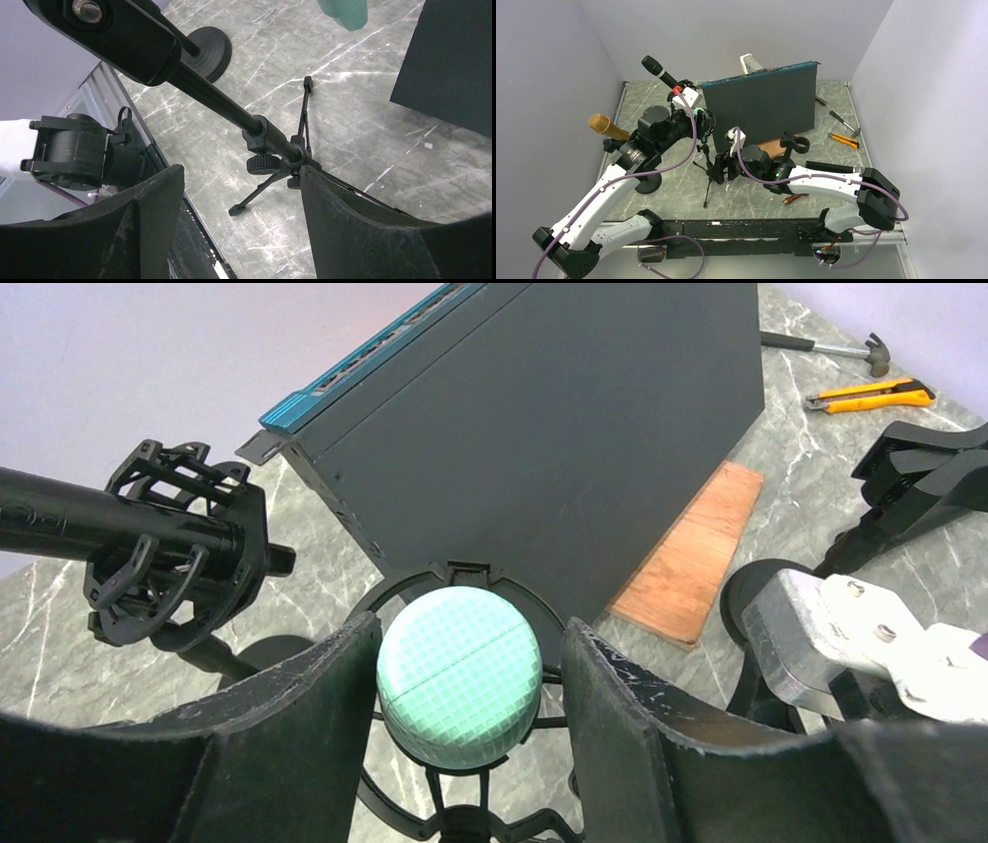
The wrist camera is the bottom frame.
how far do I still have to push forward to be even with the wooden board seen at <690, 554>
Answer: 24.5 cm
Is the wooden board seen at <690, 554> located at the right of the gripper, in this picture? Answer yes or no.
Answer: yes
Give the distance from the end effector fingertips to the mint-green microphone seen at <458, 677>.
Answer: 3.8 cm
